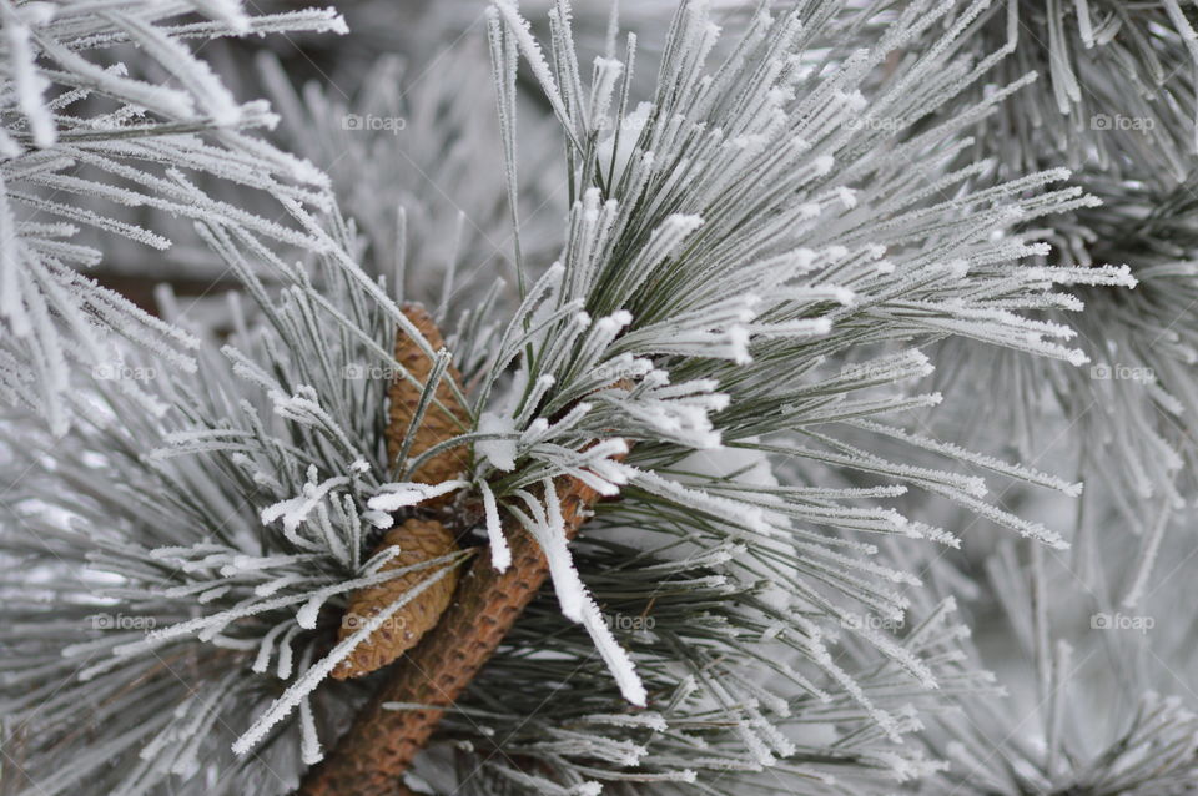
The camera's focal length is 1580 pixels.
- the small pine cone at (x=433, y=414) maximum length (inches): 2.0
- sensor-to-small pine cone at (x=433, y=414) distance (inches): 15.9
